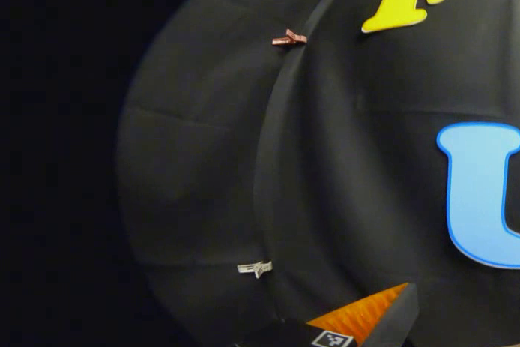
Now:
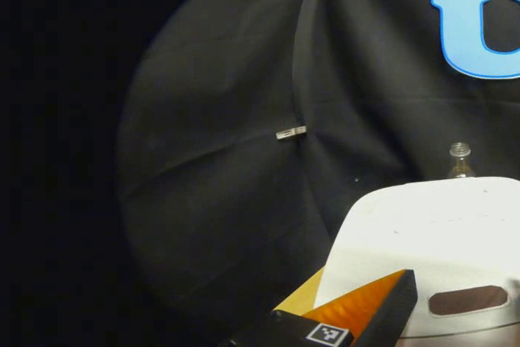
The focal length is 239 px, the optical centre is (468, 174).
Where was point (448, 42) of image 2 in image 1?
[456, 214]
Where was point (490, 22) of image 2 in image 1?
[514, 187]
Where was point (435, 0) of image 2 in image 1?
[443, 139]
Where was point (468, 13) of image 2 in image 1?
[488, 170]
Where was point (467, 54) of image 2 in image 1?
[481, 235]
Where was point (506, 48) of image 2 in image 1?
out of view
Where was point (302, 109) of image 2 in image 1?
[266, 242]
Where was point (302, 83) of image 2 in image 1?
[266, 208]
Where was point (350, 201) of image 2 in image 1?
hidden
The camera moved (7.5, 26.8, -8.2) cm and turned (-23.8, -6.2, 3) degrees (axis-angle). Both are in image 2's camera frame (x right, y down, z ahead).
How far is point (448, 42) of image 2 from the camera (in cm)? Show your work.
In image 1: (456, 214)
Lens distortion: too large to triangulate
Depth ≈ 52.0 cm
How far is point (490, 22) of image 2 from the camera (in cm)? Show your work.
In image 1: (514, 187)
Lens distortion: too large to triangulate
Depth ≈ 47.9 cm
